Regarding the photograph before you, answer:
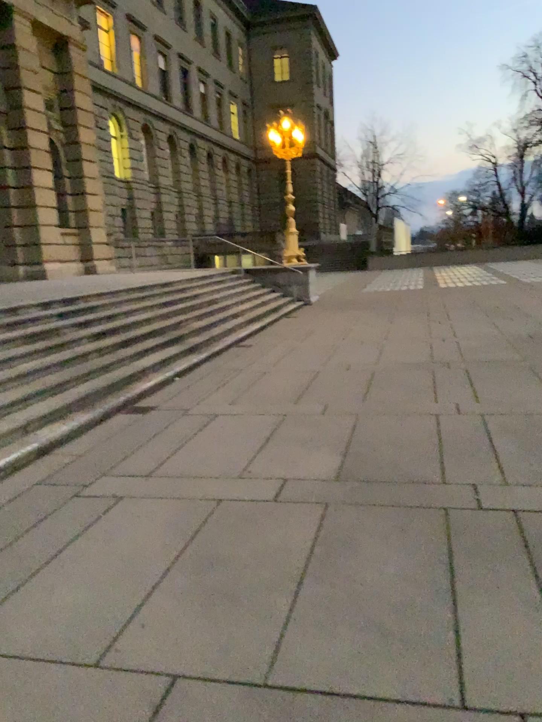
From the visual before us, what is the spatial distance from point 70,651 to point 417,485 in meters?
2.45

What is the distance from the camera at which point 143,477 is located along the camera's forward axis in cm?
461

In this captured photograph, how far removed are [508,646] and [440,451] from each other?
2.33 metres

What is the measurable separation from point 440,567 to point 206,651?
128 cm

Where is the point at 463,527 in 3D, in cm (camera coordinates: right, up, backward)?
(112, -101, -349)

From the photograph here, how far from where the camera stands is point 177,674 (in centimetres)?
243

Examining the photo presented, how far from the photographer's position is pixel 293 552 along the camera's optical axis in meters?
3.34

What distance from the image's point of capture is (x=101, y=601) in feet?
9.81

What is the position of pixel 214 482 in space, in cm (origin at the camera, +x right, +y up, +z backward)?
(-41, -96, -444)

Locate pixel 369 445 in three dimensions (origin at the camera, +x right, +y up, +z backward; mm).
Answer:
(831, -770, -4992)

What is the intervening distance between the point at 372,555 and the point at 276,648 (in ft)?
2.94

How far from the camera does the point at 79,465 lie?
4902mm

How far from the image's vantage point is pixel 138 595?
3.02 m

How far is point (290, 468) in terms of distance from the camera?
4.63 m

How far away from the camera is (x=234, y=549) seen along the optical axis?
3412 millimetres

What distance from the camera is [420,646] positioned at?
2.49m
